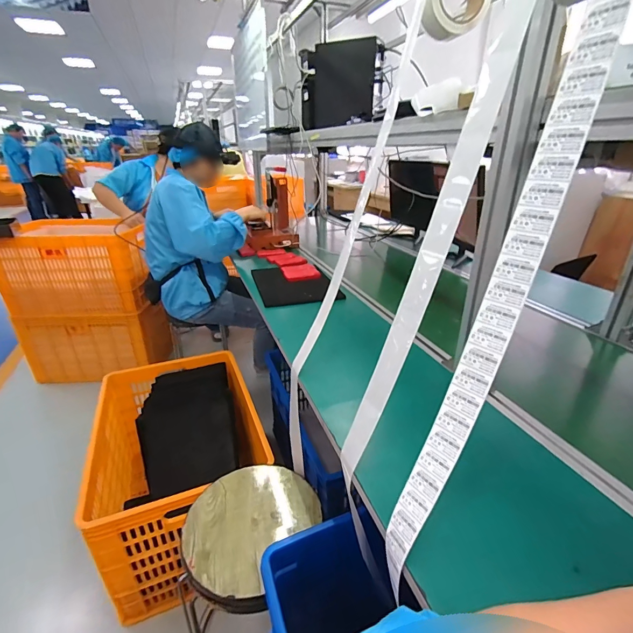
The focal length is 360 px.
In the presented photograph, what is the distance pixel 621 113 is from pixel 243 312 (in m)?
1.31

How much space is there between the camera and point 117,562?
2.779ft

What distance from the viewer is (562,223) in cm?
212.0

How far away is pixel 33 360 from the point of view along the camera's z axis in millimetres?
1752

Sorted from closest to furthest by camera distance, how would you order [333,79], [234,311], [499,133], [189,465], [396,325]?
[396,325], [499,133], [189,465], [333,79], [234,311]

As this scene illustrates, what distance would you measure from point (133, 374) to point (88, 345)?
668 mm

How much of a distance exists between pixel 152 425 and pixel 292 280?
0.59 meters

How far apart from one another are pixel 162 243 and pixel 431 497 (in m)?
1.31

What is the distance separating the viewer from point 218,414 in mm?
1129

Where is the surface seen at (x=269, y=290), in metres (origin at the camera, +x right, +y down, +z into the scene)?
(-0.147, -0.081, 1.124)

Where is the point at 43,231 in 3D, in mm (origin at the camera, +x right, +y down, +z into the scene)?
(-1398, -438, 1847)

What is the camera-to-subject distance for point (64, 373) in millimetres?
1822

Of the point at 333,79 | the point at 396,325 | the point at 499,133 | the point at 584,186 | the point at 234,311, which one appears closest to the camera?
the point at 396,325

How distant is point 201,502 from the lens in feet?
2.55

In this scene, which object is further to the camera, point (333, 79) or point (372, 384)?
point (333, 79)

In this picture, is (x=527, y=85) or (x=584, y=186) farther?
(x=584, y=186)

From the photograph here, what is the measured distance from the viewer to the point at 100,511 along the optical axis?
0.92 m

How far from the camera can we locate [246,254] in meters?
1.51

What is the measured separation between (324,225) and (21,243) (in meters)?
1.54

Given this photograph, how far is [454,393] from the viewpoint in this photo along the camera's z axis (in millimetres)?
418

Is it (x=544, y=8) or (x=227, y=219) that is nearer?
(x=544, y=8)

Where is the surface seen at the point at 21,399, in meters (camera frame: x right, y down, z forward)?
(-1.579, 0.445, 1.929)

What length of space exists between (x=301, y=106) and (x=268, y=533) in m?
1.50
